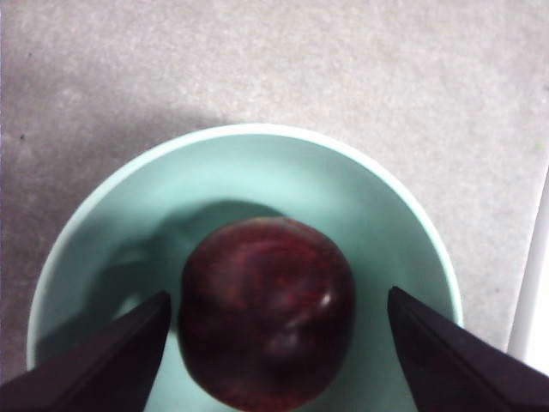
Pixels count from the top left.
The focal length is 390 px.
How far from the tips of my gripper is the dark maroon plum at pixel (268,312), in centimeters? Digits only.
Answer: 1.9
